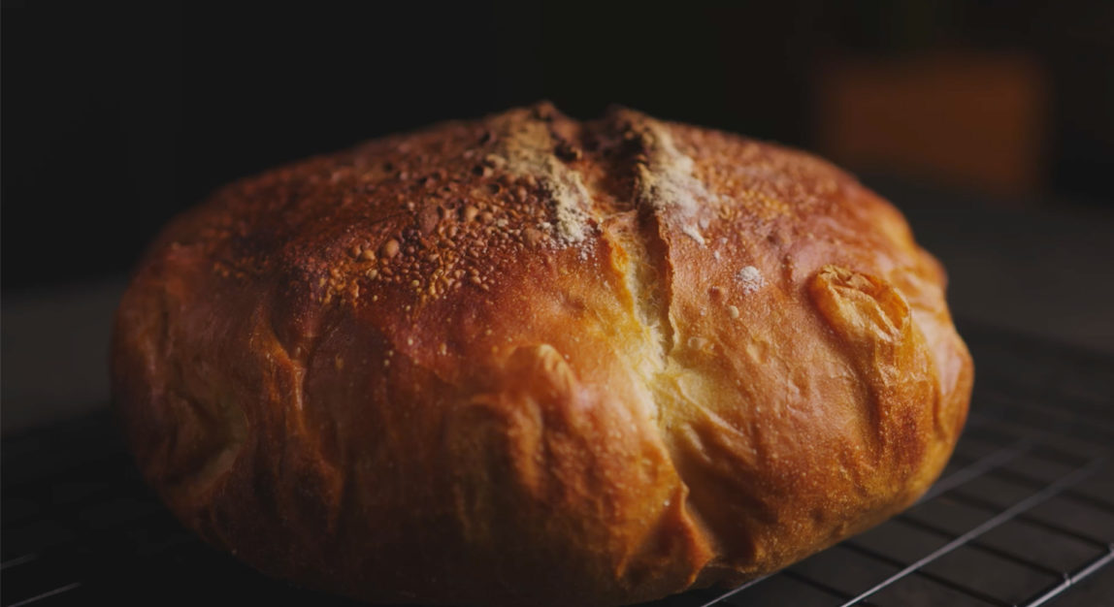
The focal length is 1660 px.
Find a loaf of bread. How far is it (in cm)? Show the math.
Location: (540, 365)
Opposite edges: (113, 371), (962, 351)
Apparent span = sqrt((962 - 113)^2 + (371 - 351)^2) = 849 px
Physical span: about 21.0 cm
Depth = focal length * physical span / apparent span = 1660 * 21.0 / 849 = 41.1 cm
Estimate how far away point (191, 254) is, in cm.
45.6
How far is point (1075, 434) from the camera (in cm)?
54.1
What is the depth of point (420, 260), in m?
0.414
